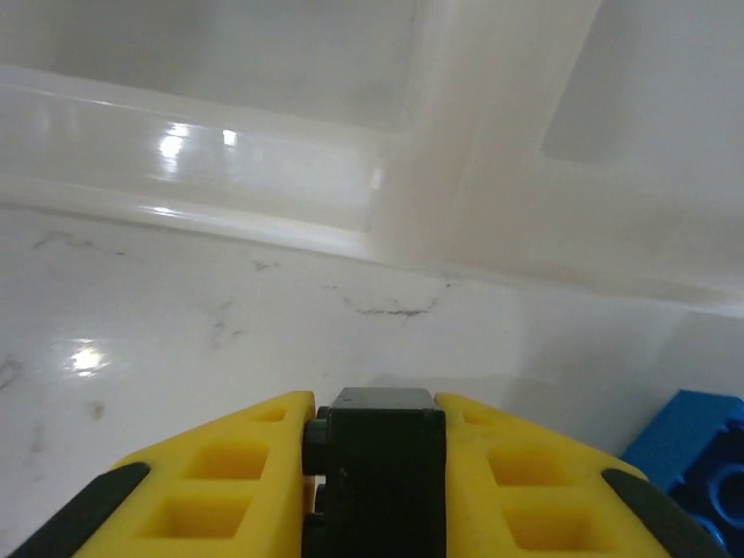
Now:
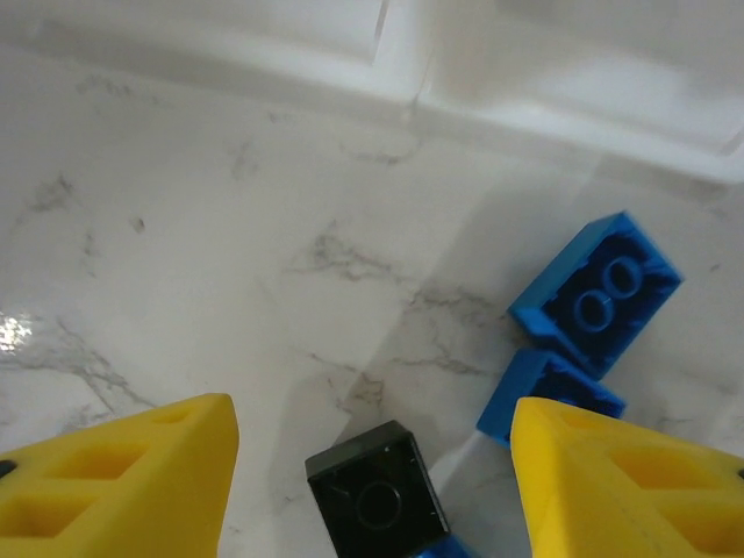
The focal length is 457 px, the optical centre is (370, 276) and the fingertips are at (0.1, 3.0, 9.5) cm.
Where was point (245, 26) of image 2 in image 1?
[206, 195]
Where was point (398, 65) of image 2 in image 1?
[400, 231]
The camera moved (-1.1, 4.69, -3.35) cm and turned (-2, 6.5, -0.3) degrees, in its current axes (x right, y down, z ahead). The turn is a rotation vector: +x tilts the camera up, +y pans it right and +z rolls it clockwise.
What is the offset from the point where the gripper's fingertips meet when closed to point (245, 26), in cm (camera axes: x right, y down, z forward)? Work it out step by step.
Match in image 1: (206, 195)
Lens distortion: small
With the camera's turn undone = (206, 195) rotated by (2, -6.5, 0.3) degrees = (144, 173)
Disparity in y = 173 - 26 = 147 px
Pixels from centre = 173 - 276 = -103 px
Depth = (focal length * move down - pixels from centre * move ahead) / disparity = (457 * 4.69 - (-103) * (-3.35)) / 147 = (2143.33 - 345.05) / 147 = 1798.28 / 147 = 12.2 cm
Right of the camera = (x - centre x) * depth / focal length = (245 - 370) * 12.2 / 457 = -3.3 cm
Down from the camera = (y - centre y) * depth / focal length = (26 - 276) * 12.2 / 457 = -6.7 cm
Offset = (right, down, depth) - fingertips = (-3.3, -6.7, 12.2) - (0.1, 3.0, 9.5) = (-3.4, -9.7, 2.7) cm
If I closed now, would that point be between the fingertips? no
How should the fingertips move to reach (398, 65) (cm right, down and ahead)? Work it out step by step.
Match in image 1: (400, 231)
Lens distortion: small
With the camera's turn undone = (400, 231) rotated by (2, -6.5, 0.3) degrees = (348, 215)
Disparity in y = 215 - 65 = 150 px
Pixels from centre = 215 - 276 = -61 px
Depth = (focal length * move down - pixels from centre * move ahead) / disparity = (457 * 4.69 - (-61) * (-3.35)) / 150 = (2143.33 - 204.35) / 150 = 1938.98 / 150 = 12.9 cm
Right of the camera = (x - centre x) * depth / focal length = (398 - 370) * 12.9 / 457 = 0.8 cm
Down from the camera = (y - centre y) * depth / focal length = (65 - 276) * 12.9 / 457 = -6.0 cm
Offset = (right, down, depth) - fingertips = (0.8, -6.0, 12.9) - (0.1, 3.0, 9.5) = (0.7, -9.0, 3.4) cm
If I closed now, would that point be between the fingertips? no
